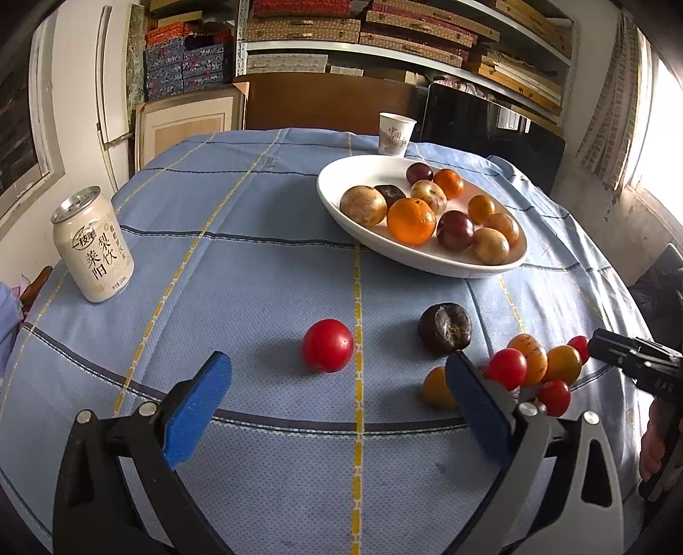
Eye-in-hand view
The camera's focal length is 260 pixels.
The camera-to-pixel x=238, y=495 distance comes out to 97 mm.
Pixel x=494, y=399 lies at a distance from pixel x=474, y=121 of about 1410 mm.
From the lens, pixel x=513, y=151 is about 1086 mm away.
